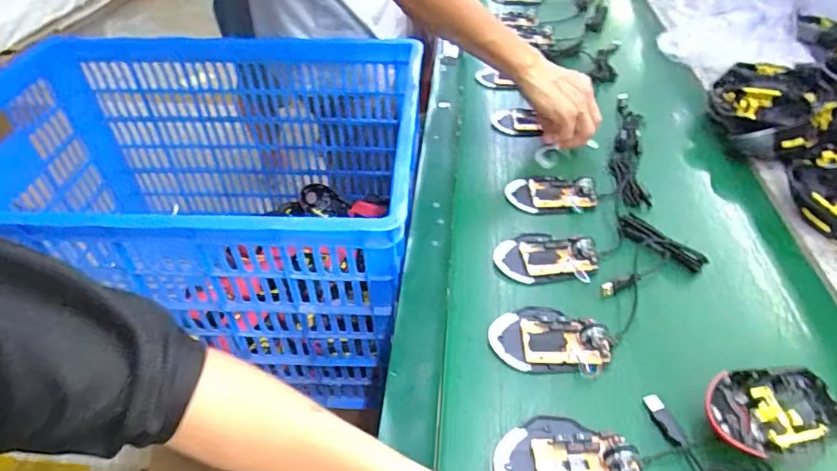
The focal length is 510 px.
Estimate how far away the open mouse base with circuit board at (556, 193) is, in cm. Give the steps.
Endpoints: (504, 195), (597, 195)
Physical span ≈ 11.6 cm
Apparent span = 597 − 504 = 93 px
Depth = focal length × physical span / apparent span = 510 × 11.6 / 93 = 63.6 cm
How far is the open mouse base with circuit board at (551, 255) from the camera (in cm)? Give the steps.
Endpoints: (492, 258), (598, 258)
Physical span ≈ 11.6 cm
Apparent span = 598 − 492 = 106 px
Depth = focal length × physical span / apparent span = 510 × 11.6 / 106 = 55.8 cm
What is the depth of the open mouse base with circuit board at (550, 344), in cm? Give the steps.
Endpoints: (487, 339), (612, 341)
Physical span ≈ 11.9 cm
Apparent span = √((612 − 487)² + (341 − 339)²) = 125 px
Depth = focal length × physical span / apparent span = 510 × 11.9 / 125 = 48.6 cm
